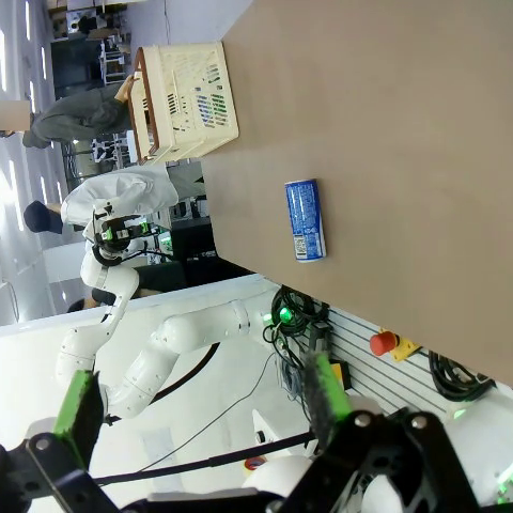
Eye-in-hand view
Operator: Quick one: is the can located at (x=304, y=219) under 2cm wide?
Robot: No
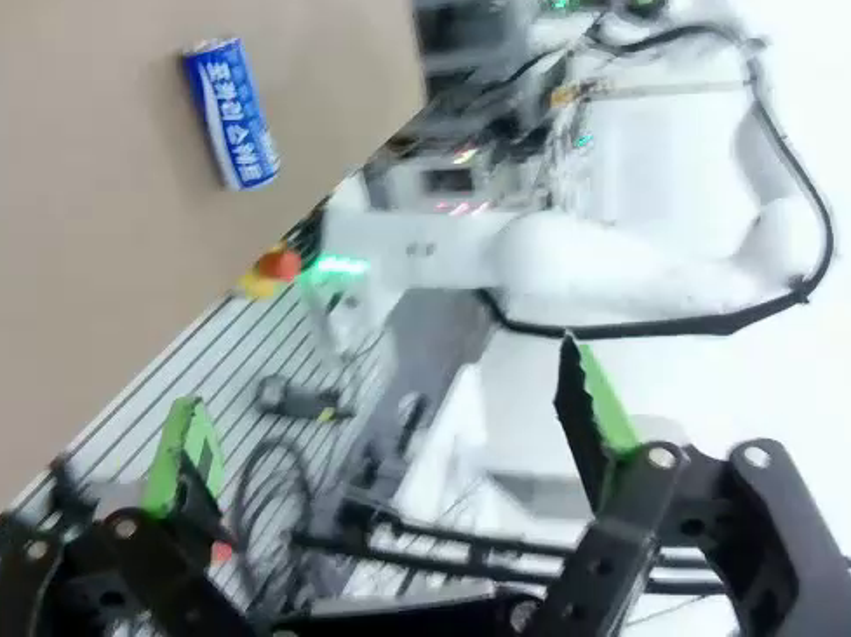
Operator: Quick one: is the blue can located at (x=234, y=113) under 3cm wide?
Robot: No
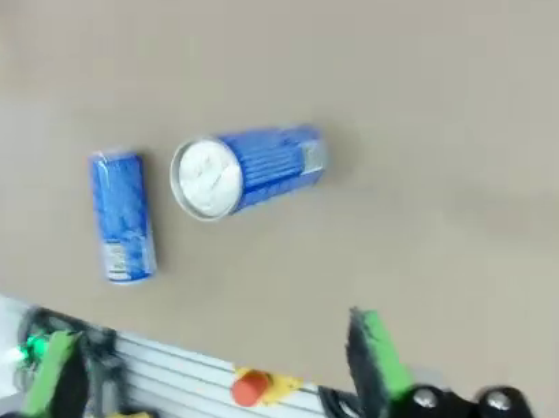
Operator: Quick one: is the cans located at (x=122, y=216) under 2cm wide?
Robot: No
